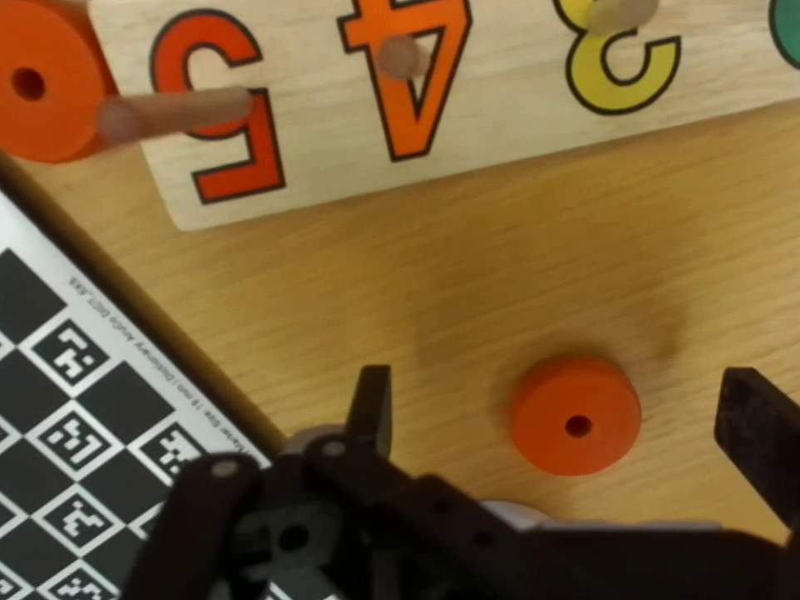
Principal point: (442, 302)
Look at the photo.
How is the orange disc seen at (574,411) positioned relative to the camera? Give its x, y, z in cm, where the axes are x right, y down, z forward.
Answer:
[3.7, 3.0, 17.2]
